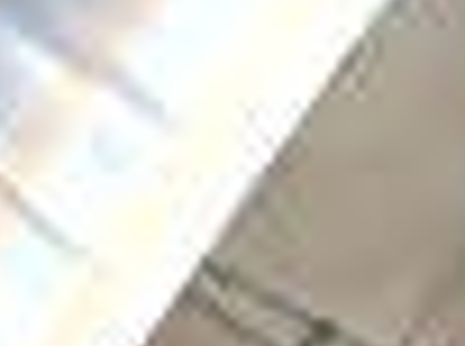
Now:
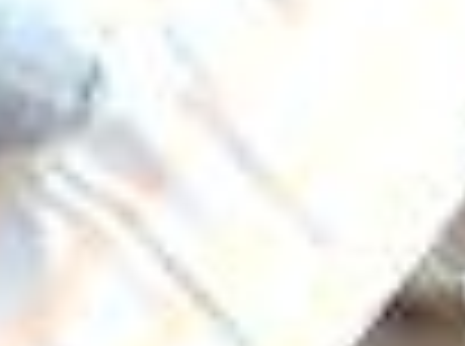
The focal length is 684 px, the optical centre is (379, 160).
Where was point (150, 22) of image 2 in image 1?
out of view
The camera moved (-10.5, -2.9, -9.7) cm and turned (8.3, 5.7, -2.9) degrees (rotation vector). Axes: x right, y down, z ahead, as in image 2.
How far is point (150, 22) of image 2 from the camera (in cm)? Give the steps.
Same point in image 1: out of view, so can't triangulate
Estimated depth ≈ 33.3 cm
